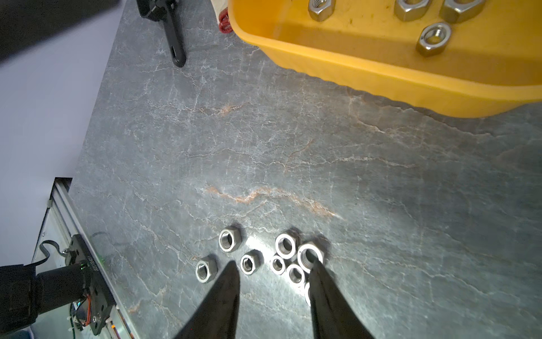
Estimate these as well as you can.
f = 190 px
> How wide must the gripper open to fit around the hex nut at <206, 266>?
2.9 centimeters
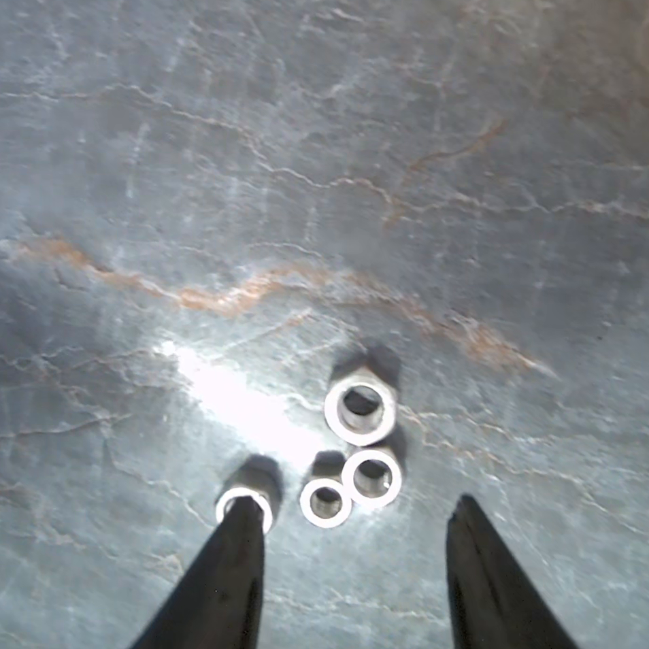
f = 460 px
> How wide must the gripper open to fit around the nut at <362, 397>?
2.3 centimeters
